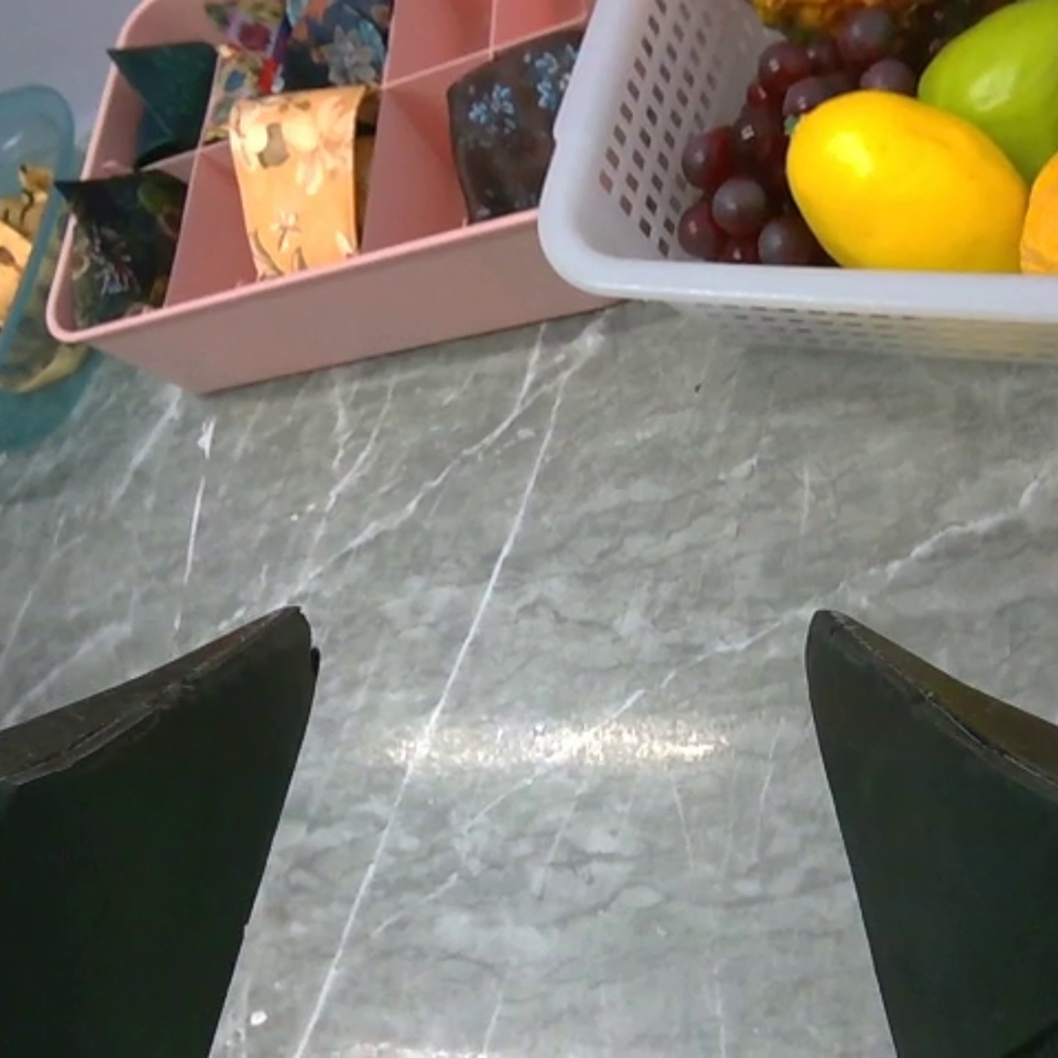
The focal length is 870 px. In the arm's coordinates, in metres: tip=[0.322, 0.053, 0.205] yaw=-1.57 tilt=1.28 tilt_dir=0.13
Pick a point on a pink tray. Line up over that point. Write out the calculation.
Pink tray: pixel (435, 276)
Spot straight below the gripper: (787, 757)
Offset right in the picture ≈ -0.123 m
Offset up in the picture ≈ 0.200 m
Picture right, in the arm's axes = (cos(yaw), sin(yaw)) = (cos(-1.57), sin(-1.57)) = (0.001, -1.000)
Picture up, in the arm's axes = (-sin(yaw), cos(yaw)) = (1.000, 0.001)
Move = offset right · picture right + offset up · picture up = -0.123 · (0.001, -1.000) + 0.200 · (1.000, 0.001) = (0.200, 0.123) m
New position = tip + move = (0.322, 0.053) + (0.200, 0.123) = (0.522, 0.176) m
Length of the move = √(0.200² + 0.123²) = 0.235 m
Lined up before moving (within 0.02 m)? 0.235 ≥ 0.02, so no
